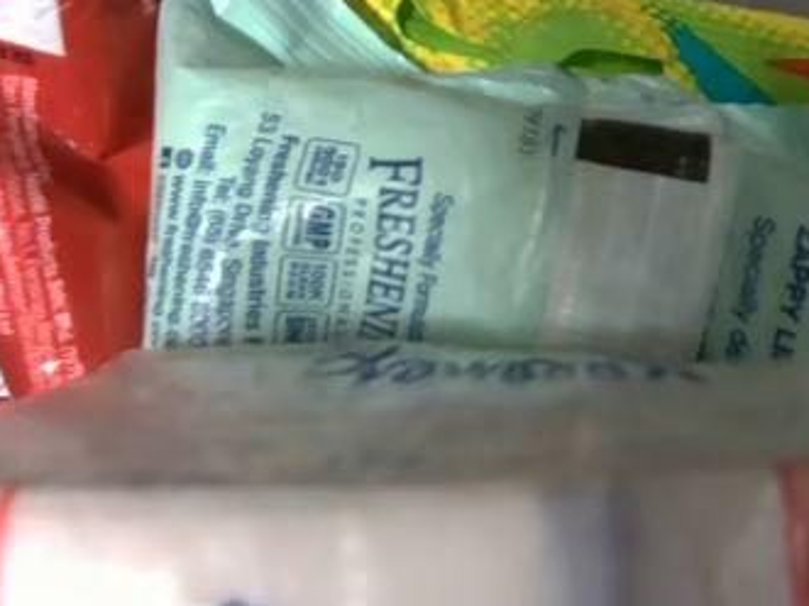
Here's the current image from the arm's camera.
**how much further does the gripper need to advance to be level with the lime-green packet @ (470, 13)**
1.7 cm

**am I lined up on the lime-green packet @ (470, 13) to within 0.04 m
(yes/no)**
no

